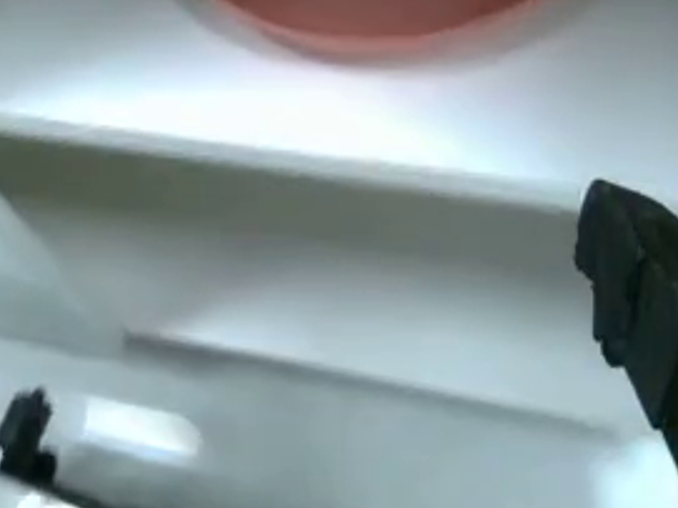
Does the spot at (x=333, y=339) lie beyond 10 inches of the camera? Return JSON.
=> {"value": true}
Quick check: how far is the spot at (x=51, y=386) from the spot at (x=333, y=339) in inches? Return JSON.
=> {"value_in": 10.3}
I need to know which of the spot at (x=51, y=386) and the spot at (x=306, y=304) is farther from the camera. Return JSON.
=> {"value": "spot at (x=51, y=386)"}
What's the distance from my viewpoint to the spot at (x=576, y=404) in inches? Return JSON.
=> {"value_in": 20.1}
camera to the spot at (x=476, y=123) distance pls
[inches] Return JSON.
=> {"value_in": 10.2}
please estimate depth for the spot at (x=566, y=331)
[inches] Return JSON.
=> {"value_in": 20.4}
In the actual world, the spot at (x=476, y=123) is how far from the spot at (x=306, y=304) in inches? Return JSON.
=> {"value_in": 11.5}
